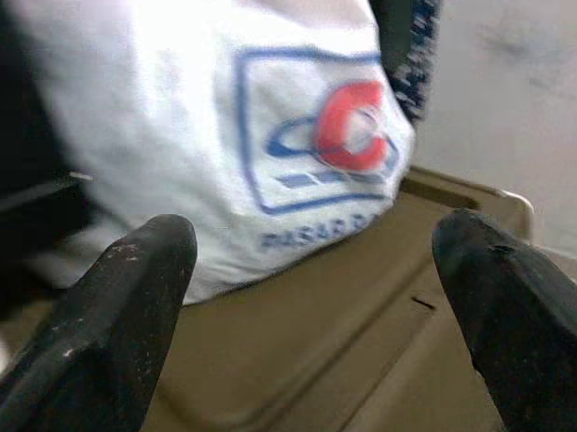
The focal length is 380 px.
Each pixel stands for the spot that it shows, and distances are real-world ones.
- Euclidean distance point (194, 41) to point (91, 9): 61 millimeters
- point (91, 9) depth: 215 millimeters
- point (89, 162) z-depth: 212 millimeters
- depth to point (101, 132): 209 millimeters
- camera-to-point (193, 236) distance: 101 millimeters
